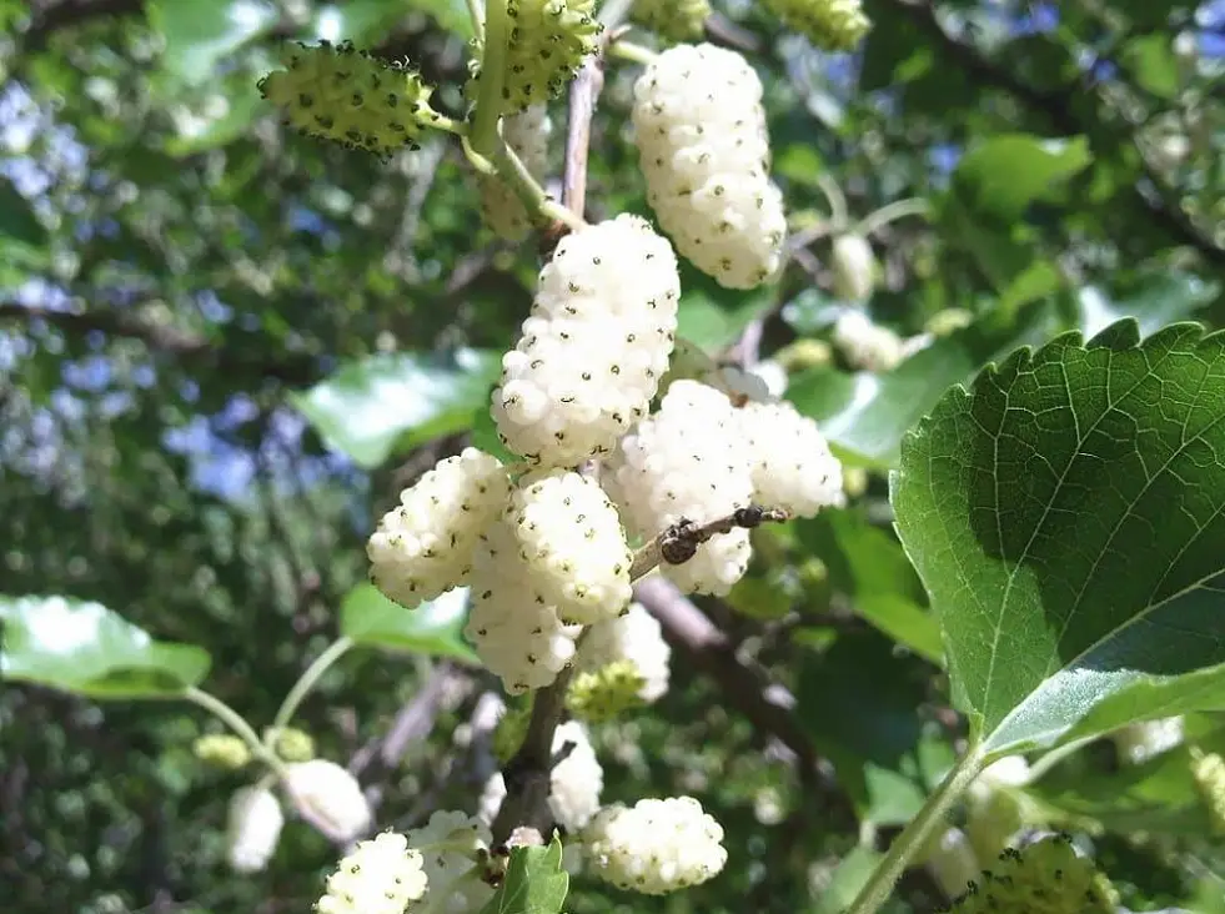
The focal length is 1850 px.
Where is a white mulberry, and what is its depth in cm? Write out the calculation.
Position in the image: (590, 345)
Opposite edges: (537, 462), (644, 220)
Span in pixels = sqrt((644 - 537)^2 + (462 - 220)^2) = 265 px
Actual span ≈ 2.4 cm
Depth = focal length * actual span / span in pixels = 1850 * 2.4 / 265 = 16.8 cm
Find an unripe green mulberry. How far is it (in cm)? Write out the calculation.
Position in the image: (351, 98)
Opposite edges: (265, 76), (437, 122)
Span in pixels = sqrt((437 - 265)^2 + (122 - 76)^2) = 178 px
Actual span ≈ 1.7 cm
Depth = focal length * actual span / span in pixels = 1850 * 1.7 / 178 = 17.7 cm
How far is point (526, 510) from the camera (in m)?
0.168
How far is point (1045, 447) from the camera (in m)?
0.187
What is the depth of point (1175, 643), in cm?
18.5
